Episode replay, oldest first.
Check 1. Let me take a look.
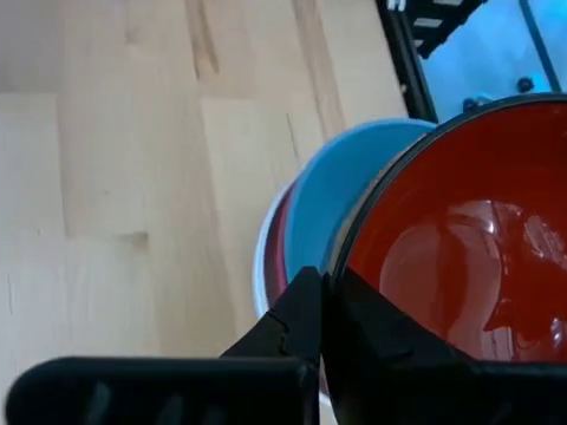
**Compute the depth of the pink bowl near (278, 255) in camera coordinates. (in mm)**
176

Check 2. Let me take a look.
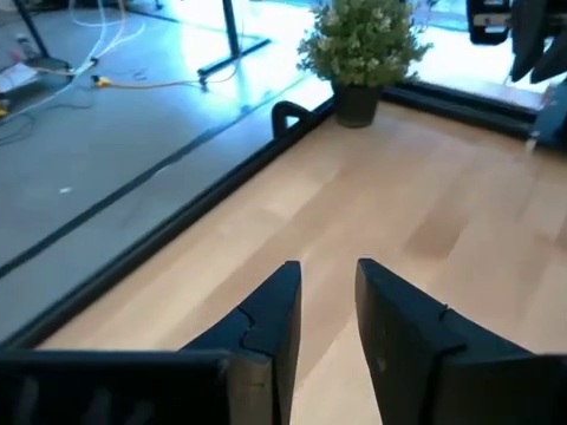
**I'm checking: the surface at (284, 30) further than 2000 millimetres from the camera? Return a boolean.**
true

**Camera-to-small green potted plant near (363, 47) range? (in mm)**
511

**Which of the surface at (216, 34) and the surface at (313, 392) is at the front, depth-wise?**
surface at (313, 392)

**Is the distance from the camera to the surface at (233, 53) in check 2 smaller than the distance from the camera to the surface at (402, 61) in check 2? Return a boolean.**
false

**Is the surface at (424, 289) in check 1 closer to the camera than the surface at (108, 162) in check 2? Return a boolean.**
true

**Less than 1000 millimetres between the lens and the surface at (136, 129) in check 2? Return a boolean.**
false

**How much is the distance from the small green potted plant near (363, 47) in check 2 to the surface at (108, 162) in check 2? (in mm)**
1849

